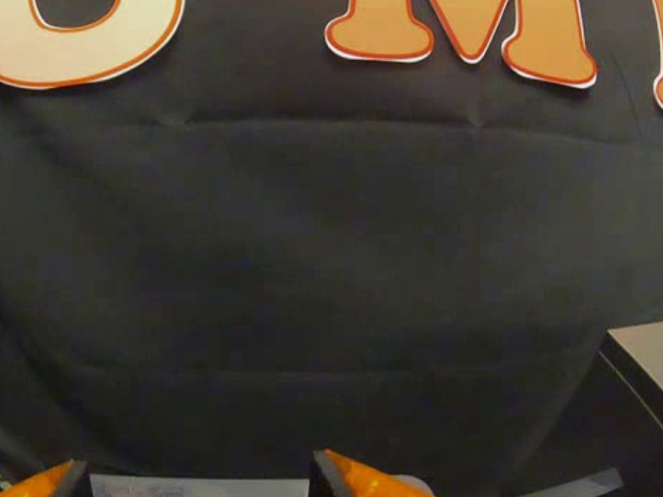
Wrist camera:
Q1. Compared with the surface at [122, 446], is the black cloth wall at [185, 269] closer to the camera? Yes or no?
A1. yes

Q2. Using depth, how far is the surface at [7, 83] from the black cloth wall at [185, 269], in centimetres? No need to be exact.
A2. Roughly 33 centimetres.

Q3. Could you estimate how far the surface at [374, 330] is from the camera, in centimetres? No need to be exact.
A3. About 59 centimetres from the camera.

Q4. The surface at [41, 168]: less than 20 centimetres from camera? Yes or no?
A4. no

